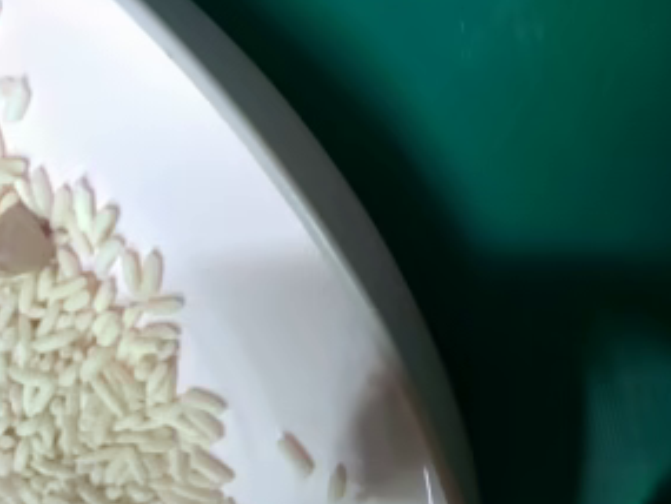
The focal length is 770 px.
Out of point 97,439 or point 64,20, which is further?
point 97,439

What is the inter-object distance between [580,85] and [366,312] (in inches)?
1.29

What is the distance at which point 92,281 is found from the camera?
10.8 centimetres

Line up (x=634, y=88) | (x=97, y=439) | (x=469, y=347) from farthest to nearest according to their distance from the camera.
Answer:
1. (x=97, y=439)
2. (x=469, y=347)
3. (x=634, y=88)

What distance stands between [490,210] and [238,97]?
0.030 m

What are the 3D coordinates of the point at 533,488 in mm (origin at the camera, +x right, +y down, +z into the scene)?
(26, 31, 97)

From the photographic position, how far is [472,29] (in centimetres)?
7.9

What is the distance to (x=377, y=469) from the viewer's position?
9.7cm

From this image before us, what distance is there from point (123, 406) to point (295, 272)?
0.037 m

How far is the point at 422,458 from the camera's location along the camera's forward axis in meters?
0.094

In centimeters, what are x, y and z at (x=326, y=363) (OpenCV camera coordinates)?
(-0.1, 1.4, 9.5)

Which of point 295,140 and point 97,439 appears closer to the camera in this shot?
point 295,140

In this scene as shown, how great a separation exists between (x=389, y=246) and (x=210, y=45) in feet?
0.099

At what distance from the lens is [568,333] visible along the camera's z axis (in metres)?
0.087

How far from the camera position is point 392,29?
8.4 cm

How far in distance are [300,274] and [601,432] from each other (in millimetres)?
41

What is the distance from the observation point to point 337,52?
0.289 feet

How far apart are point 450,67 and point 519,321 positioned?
0.031 metres

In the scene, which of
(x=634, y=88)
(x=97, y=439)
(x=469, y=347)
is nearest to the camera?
(x=634, y=88)

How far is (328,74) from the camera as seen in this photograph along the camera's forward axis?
3.52 inches

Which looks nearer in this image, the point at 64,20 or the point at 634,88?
the point at 634,88

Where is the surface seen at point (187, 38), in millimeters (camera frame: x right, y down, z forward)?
(-15, -23, 87)

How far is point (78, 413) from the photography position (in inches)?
4.58
